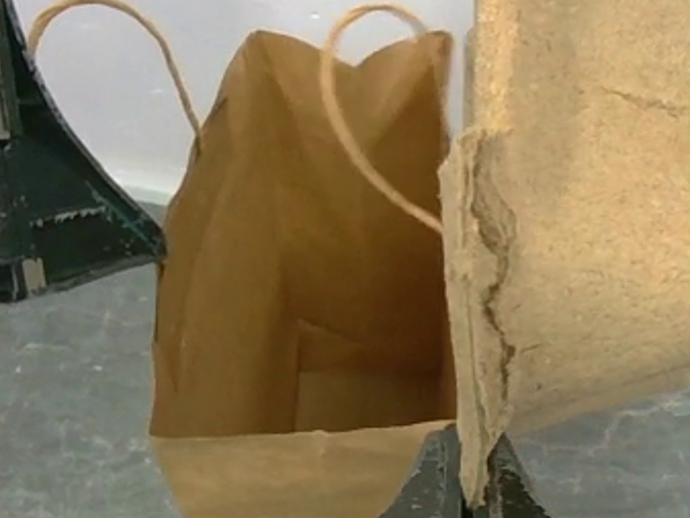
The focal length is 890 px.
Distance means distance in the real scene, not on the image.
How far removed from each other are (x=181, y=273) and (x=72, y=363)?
0.39 metres

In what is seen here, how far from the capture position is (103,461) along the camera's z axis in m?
0.66

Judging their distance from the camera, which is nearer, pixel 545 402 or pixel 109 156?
pixel 545 402

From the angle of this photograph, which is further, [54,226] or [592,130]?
[54,226]

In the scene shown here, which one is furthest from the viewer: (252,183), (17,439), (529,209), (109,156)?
(109,156)

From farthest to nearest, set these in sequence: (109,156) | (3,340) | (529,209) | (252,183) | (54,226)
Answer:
1. (109,156)
2. (3,340)
3. (252,183)
4. (54,226)
5. (529,209)

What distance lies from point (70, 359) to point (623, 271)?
2.229 feet

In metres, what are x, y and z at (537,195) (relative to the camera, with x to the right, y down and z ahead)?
(0.022, -0.007, 0.101)

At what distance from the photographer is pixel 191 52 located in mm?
770

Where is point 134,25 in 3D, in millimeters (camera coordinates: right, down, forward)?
(-165, -186, 770)

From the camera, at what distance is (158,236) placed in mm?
367

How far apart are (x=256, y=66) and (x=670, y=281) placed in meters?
0.37

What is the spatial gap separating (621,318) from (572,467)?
0.58 meters

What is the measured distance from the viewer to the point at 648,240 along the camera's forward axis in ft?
0.34

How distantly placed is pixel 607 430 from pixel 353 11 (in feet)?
1.24

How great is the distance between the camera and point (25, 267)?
0.28m

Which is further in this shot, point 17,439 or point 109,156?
point 109,156

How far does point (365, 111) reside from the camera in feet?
1.57

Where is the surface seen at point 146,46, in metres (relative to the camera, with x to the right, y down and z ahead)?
(-0.158, -0.172, 0.778)

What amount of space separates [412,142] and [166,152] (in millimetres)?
424

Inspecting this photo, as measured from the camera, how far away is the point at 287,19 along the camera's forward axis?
2.373 feet

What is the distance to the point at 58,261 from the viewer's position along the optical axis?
0.33 metres

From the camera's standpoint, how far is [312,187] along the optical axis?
48.9 centimetres
